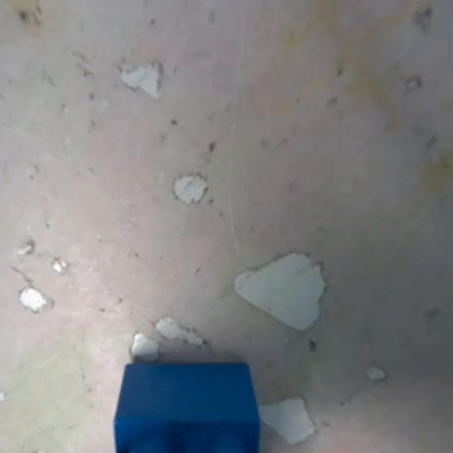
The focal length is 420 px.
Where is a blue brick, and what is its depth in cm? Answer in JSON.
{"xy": [185, 421], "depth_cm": 8.7}
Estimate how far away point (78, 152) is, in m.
0.094
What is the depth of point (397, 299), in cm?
9.8
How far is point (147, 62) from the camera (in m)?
0.086
